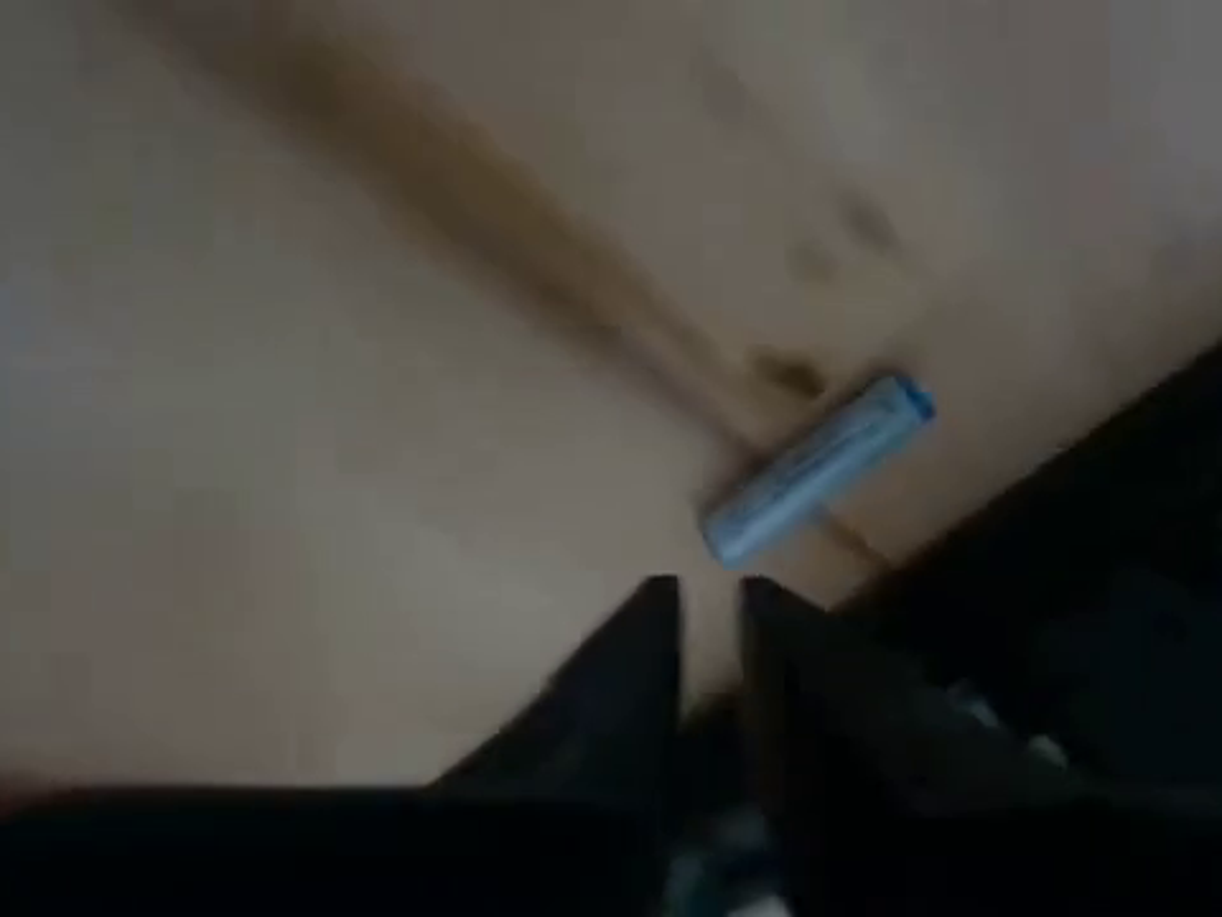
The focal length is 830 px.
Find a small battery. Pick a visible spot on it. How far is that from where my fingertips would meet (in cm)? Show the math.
Where the fingertips would meet: pixel (711, 602), depth ≈ 10.9 cm
Small battery: pixel (871, 424), depth ≈ 13.7 cm
Forward = object depth − fingertip depth = 13.7 − 10.9 = 2.8 cm
Right of the fingertips ≈ 2.9 cm
Down from the fingertips ≈ -2.5 cm
Distance = √(forward² + right² + down²) = √(2.8² + 2.9² + (-2.5)²) = 4.7 cm
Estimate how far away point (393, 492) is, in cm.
13.0
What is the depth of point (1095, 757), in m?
0.143
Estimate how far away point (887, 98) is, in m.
0.107
